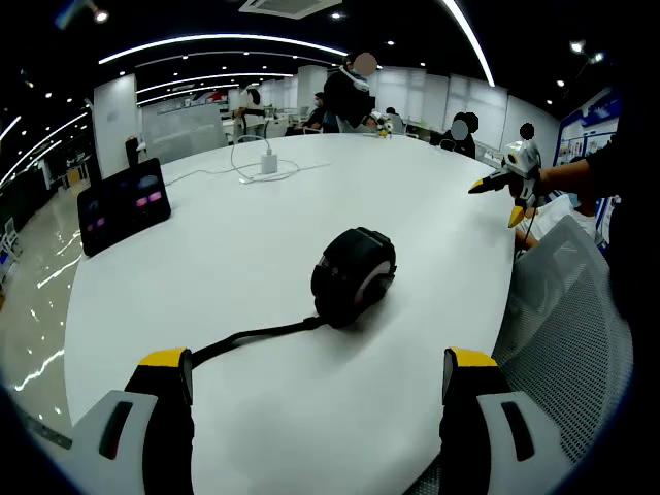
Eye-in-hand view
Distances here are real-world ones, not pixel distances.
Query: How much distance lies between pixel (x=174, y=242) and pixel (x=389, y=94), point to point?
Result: Looks like 6696 millimetres.
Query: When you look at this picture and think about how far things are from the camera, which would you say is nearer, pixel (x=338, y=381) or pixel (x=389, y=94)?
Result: Pixel (x=338, y=381).
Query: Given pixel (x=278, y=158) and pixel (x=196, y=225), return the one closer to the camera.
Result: Pixel (x=196, y=225), it seems.
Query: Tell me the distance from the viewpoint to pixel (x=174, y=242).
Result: The camera is 308 millimetres from pixel (x=174, y=242).
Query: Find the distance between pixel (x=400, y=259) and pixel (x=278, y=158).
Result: Estimated: 610 millimetres.
